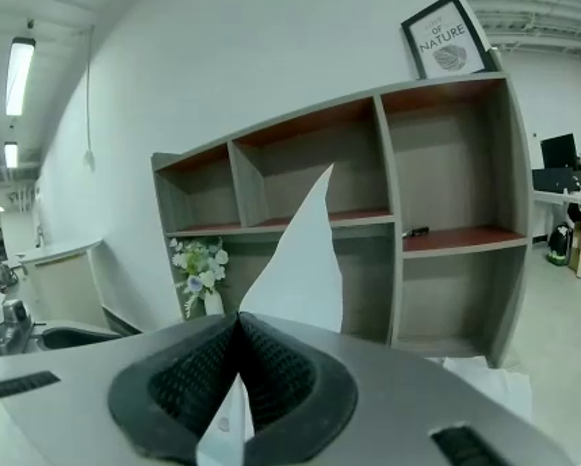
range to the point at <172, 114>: 23.8 inches
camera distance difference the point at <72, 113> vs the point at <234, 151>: 20.6 inches
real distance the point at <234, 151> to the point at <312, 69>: 11.5 inches
